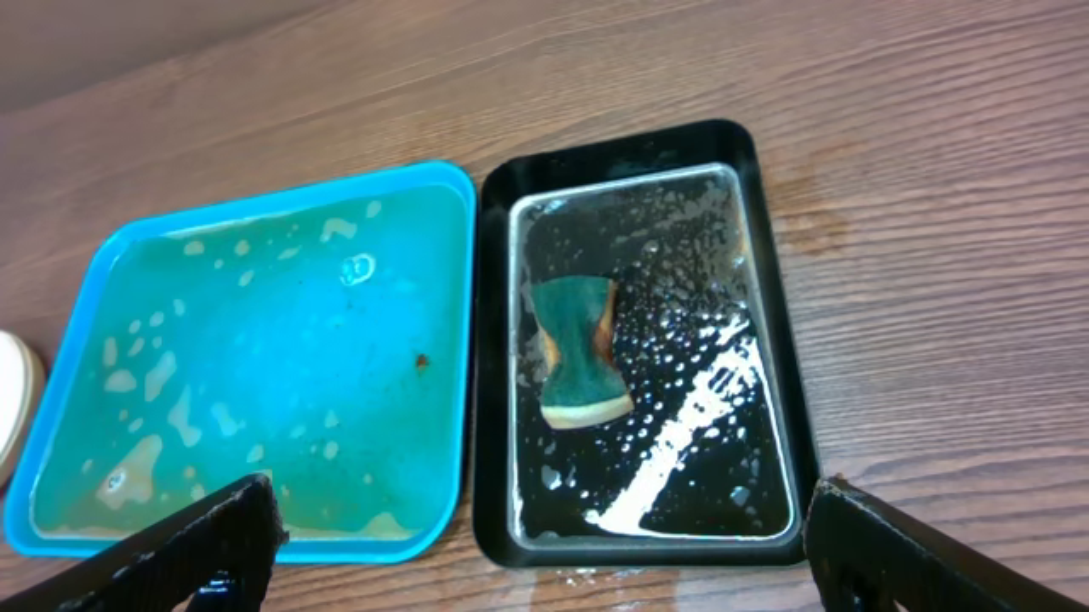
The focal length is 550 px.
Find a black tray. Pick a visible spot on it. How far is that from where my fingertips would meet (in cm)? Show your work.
Where the fingertips would meet: at (538, 506), depth ≈ 9.5 cm
Black tray: at (606, 172), depth ≈ 40.3 cm
Forward = object depth − fingertip depth = 40.3 − 9.5 = 30.8 cm
Right of the fingertips ≈ 4.9 cm
Down from the fingertips ≈ -13.1 cm
Distance = √(forward² + right² + down²) = √(30.8² + 4.9² + (-13.1)²) = 33.8 cm
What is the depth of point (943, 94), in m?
0.363
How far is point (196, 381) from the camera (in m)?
0.457
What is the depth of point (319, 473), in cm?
39.2
